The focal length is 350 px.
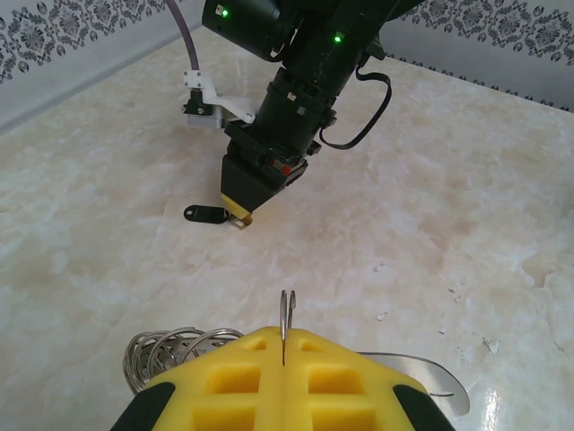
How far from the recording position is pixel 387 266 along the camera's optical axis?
0.350 meters

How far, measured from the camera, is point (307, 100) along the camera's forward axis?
28.5 centimetres

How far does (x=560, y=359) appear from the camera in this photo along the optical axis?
11.74 inches

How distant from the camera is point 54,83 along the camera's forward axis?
1.704ft

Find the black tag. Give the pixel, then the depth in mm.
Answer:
(204, 214), 380 mm

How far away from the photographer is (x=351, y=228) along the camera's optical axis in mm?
379

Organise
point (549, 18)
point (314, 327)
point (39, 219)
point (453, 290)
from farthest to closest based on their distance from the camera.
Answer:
point (549, 18) → point (39, 219) → point (453, 290) → point (314, 327)

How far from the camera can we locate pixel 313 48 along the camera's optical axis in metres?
0.263

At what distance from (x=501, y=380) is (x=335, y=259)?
0.555ft

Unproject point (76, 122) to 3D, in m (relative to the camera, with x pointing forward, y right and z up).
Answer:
(0.472, -0.276, 0.129)

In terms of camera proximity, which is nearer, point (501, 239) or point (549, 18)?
point (501, 239)

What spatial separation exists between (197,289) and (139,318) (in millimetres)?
55

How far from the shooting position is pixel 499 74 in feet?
2.070

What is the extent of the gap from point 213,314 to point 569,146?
1.750 feet

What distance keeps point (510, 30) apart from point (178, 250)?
2.095ft

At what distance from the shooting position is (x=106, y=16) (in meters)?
0.548

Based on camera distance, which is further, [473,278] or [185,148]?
[185,148]

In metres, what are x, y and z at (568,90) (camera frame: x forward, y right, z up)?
(0.594, 0.489, 0.218)
